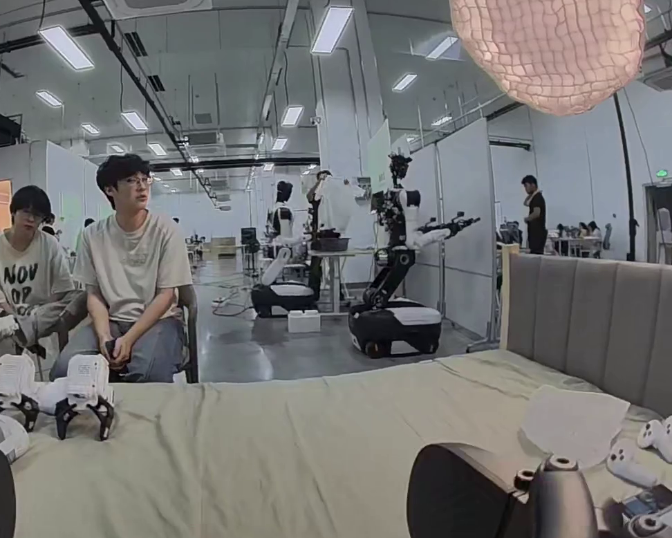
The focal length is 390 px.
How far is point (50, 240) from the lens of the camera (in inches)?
64.11

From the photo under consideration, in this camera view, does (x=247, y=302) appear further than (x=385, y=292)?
Yes

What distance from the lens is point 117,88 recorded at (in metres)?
6.140

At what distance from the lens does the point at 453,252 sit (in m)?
3.685

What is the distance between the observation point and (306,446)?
0.792 metres

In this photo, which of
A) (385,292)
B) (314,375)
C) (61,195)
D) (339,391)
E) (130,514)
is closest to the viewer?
(130,514)

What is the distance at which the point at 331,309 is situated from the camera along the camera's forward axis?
4377mm

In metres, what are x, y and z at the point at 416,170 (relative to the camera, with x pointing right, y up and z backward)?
(0.922, 1.056, -4.258)

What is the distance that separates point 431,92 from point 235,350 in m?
6.833

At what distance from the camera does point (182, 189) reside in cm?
714.9

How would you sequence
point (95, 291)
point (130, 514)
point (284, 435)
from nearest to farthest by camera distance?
point (130, 514) → point (284, 435) → point (95, 291)

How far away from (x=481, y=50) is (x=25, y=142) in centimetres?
768.6

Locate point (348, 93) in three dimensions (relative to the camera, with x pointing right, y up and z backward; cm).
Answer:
(35.2, 295.4, -632.7)

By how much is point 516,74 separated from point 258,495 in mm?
1676

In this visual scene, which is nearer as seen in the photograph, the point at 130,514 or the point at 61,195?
the point at 130,514

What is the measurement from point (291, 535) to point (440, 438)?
0.436 metres

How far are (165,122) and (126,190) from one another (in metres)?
6.579

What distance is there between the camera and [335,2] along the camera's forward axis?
3741mm

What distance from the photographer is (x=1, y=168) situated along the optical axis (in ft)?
16.902

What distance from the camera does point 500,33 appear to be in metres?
1.353

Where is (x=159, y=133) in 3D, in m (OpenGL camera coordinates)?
(-3.518, 2.864, -7.182)

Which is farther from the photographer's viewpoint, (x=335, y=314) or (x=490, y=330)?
(x=335, y=314)

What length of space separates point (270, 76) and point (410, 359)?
604.0 centimetres
